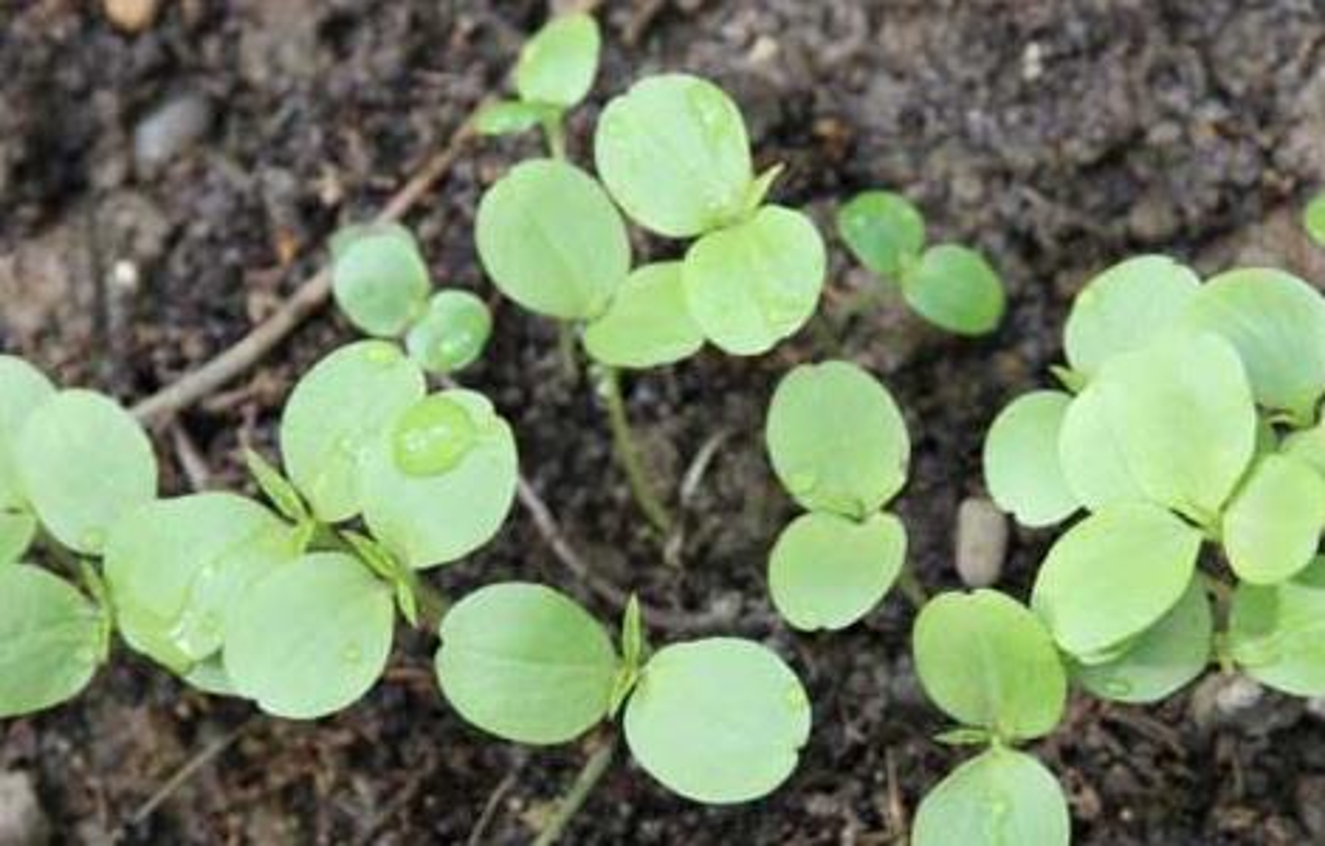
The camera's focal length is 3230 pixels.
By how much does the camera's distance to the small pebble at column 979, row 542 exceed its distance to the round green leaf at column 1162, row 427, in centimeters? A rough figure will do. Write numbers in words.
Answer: five centimetres
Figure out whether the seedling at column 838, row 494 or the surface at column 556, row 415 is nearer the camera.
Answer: the seedling at column 838, row 494
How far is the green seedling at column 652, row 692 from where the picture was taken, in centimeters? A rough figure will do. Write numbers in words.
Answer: twenty-eight centimetres
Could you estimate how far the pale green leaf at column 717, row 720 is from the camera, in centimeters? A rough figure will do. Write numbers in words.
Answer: twenty-eight centimetres
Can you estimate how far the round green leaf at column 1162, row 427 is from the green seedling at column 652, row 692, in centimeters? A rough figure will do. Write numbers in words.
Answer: five centimetres
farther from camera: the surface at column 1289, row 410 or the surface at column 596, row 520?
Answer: the surface at column 596, row 520
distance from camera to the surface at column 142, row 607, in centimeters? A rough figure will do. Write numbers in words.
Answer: twenty-nine centimetres
